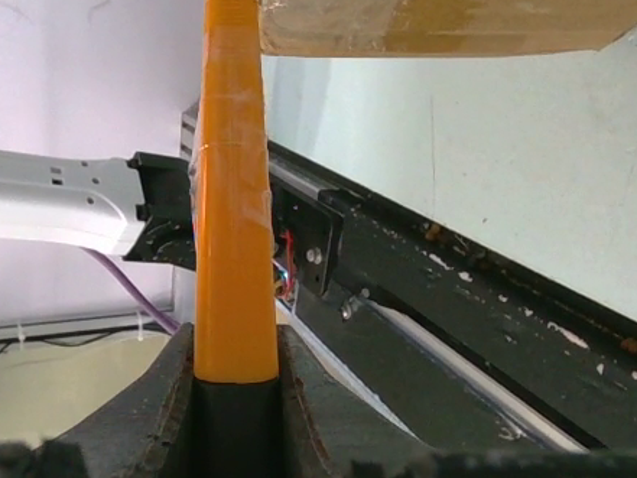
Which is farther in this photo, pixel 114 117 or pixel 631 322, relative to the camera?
pixel 114 117

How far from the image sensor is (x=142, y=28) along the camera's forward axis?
2.467 feet

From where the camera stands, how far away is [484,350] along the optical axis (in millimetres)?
367

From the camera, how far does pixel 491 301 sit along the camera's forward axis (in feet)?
1.188

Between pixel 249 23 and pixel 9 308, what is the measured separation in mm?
762

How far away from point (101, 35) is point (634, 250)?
64.5 centimetres

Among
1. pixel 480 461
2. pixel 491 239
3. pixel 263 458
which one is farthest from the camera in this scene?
pixel 491 239

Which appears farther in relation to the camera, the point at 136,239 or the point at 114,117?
the point at 114,117

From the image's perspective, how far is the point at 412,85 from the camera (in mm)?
413

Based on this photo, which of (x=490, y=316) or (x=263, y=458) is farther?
(x=490, y=316)

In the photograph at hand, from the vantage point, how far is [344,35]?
230 millimetres

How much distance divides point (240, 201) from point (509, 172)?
257 mm

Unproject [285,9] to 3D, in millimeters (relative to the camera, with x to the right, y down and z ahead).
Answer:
(-12, -78, 214)

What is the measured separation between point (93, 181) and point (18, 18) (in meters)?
0.360

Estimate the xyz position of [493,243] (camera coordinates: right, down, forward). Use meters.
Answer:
(0.095, 0.003, 0.359)

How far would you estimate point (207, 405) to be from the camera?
0.338 feet

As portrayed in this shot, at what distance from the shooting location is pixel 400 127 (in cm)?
42.7

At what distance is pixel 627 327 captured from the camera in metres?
0.295

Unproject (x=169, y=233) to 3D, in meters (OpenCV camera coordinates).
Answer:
(-0.116, -0.005, 0.472)

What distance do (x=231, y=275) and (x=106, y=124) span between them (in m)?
0.720

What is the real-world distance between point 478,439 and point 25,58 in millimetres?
634

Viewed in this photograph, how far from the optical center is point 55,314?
0.814 m

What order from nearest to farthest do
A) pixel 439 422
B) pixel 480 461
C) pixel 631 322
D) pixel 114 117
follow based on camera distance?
pixel 480 461 < pixel 631 322 < pixel 439 422 < pixel 114 117
